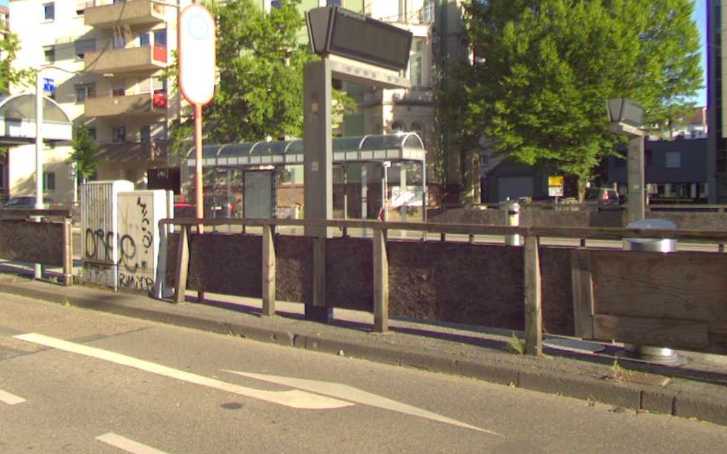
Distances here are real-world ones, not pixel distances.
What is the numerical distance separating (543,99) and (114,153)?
79.8ft

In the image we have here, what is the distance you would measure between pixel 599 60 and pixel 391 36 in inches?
926

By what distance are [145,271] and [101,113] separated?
34644 mm

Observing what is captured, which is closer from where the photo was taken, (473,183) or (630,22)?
(630,22)

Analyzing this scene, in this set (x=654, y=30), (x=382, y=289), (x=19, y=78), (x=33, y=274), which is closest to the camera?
(x=382, y=289)

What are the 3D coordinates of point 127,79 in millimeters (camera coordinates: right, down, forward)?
(-14510, -8826, 40791)

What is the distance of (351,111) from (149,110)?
1199 cm

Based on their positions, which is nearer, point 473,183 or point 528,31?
point 528,31

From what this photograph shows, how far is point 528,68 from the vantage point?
29936mm

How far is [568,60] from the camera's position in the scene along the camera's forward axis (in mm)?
29531

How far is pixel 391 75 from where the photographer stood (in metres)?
8.07

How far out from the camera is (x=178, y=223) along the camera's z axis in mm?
8213

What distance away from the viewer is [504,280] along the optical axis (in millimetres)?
5981

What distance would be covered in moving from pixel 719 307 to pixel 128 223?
6.56 meters

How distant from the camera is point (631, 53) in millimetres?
29632

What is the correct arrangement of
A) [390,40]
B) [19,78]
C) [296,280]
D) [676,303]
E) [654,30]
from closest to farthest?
[676,303] → [296,280] → [390,40] → [654,30] → [19,78]

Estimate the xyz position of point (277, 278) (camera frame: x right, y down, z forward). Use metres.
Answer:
(-0.92, 0.52, 7.32)

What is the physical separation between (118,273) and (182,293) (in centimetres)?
136

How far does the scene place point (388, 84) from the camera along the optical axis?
8158 millimetres

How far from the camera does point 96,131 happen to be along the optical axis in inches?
1646

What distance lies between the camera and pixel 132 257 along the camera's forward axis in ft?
28.7

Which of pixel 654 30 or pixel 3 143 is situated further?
pixel 654 30

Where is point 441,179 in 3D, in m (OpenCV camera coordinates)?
(4.40, -2.74, 41.04)
